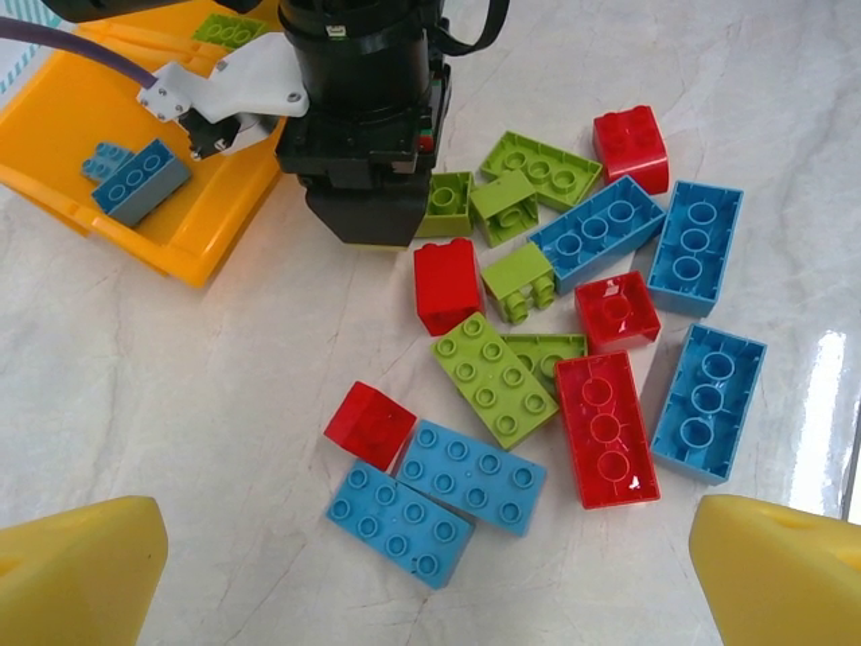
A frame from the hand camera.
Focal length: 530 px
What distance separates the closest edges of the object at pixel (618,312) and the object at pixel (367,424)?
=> Roughly 0.09 meters
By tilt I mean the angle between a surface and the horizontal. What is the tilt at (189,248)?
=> Roughly 48 deg
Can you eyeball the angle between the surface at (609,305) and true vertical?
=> Roughly 85 deg
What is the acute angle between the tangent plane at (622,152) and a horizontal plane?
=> Roughly 8 deg
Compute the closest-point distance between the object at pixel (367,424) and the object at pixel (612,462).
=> Roughly 0.07 meters
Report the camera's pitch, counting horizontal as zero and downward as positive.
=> Roughly 63 deg
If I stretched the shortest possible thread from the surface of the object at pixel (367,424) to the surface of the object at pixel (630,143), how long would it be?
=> Roughly 0.16 meters
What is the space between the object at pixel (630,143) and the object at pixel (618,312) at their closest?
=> Roughly 0.06 meters
